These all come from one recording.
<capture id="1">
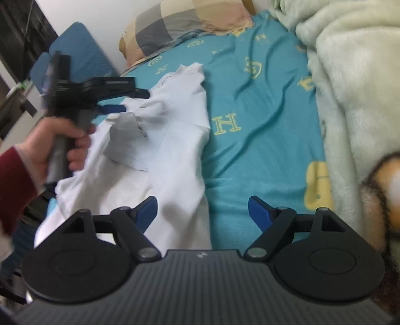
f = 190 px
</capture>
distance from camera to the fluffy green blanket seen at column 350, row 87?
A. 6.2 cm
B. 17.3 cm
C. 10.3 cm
C. 10.3 cm
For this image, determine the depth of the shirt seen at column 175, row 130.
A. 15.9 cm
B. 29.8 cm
B. 29.8 cm
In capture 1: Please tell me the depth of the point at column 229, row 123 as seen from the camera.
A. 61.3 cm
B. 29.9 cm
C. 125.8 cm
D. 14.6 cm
B. 29.9 cm
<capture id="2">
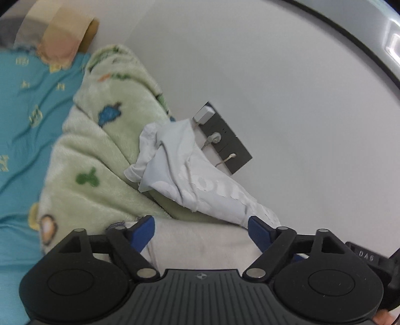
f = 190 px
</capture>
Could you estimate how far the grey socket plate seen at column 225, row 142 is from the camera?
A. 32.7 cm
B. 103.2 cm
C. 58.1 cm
C. 58.1 cm
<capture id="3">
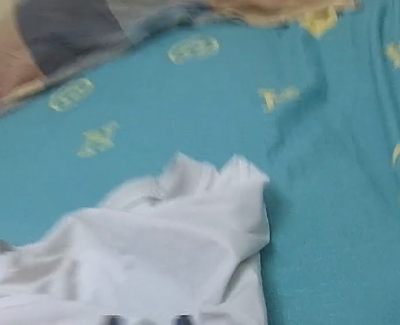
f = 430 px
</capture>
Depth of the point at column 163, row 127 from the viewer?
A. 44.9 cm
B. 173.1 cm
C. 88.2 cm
A. 44.9 cm
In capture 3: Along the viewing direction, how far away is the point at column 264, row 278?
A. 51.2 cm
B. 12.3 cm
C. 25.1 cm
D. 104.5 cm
C. 25.1 cm
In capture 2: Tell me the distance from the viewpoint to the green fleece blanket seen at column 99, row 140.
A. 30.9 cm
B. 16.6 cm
A. 30.9 cm
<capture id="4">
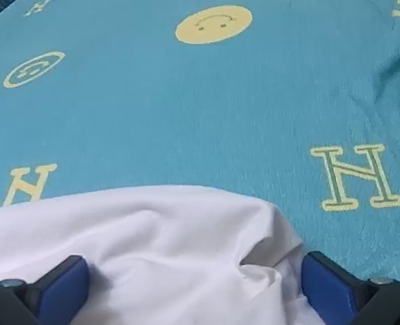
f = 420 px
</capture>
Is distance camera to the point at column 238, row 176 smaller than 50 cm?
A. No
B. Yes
B. Yes
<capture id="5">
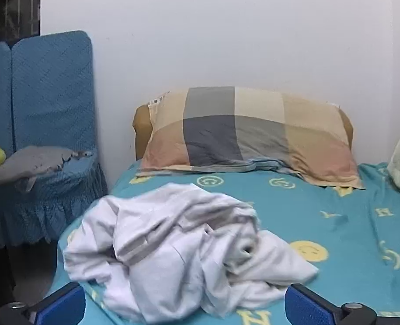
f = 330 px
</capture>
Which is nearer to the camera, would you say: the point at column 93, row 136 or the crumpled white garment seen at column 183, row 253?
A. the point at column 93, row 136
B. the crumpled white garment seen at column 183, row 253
B. the crumpled white garment seen at column 183, row 253
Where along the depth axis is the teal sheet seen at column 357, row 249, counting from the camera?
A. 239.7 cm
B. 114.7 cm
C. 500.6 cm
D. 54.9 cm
D. 54.9 cm
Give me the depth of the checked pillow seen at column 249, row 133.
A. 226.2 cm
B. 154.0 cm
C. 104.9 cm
C. 104.9 cm
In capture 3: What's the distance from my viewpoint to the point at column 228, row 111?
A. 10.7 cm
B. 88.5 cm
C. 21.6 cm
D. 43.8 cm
D. 43.8 cm
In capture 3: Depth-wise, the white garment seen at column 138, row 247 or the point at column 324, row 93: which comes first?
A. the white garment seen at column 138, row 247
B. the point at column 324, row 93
A. the white garment seen at column 138, row 247
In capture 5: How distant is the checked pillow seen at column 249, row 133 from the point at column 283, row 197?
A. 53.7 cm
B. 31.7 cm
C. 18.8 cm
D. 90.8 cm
B. 31.7 cm
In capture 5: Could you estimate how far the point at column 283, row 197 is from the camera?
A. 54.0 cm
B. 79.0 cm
B. 79.0 cm
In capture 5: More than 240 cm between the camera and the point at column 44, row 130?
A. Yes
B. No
B. No
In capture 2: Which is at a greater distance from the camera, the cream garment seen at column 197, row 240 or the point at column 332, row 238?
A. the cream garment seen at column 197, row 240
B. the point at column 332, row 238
A. the cream garment seen at column 197, row 240
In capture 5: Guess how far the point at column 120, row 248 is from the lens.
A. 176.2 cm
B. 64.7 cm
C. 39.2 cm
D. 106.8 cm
C. 39.2 cm
